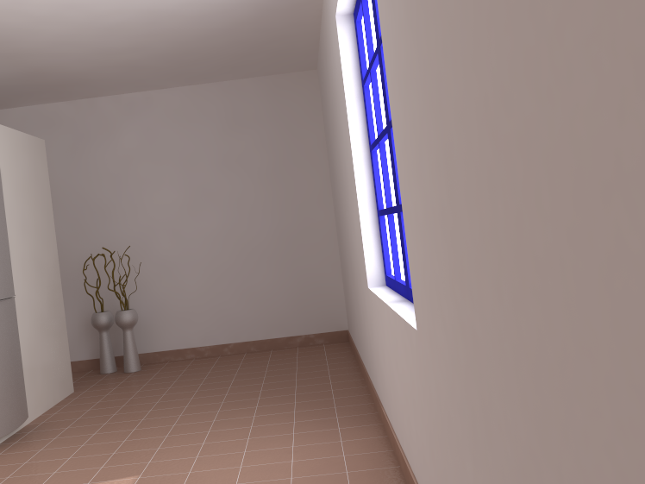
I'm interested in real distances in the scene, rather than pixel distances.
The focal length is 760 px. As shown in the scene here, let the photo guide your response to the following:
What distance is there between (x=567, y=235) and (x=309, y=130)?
6.19 meters

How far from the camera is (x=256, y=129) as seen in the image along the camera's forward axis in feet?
22.9

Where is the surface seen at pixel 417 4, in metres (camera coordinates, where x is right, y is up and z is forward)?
(0.20, 0.51, 1.65)

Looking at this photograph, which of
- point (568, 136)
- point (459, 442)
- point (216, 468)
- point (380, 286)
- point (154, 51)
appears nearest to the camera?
point (568, 136)

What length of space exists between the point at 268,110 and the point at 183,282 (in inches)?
69.6

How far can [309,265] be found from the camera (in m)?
7.01

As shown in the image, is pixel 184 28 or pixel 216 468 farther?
pixel 184 28

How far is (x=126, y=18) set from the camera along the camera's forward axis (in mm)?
4704

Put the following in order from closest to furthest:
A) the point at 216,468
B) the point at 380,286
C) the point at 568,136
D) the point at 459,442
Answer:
the point at 568,136, the point at 459,442, the point at 216,468, the point at 380,286

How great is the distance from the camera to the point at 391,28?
81.2 inches

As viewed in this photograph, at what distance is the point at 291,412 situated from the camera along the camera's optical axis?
4.47 m

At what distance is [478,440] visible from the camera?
1.58 m

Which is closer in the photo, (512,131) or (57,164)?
(512,131)

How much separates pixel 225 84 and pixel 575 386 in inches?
250

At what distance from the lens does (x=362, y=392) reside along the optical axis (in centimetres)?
480

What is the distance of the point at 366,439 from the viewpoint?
3758 mm

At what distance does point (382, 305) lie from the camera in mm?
3333

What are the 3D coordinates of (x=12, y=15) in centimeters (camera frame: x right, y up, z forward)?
(-181, 132, 434)

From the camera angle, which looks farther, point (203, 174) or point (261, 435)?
point (203, 174)

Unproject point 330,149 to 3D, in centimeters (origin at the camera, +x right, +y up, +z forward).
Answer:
(7, 76, 626)

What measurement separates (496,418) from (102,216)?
607 cm

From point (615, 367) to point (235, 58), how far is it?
223 inches

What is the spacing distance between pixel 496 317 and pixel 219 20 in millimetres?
4164
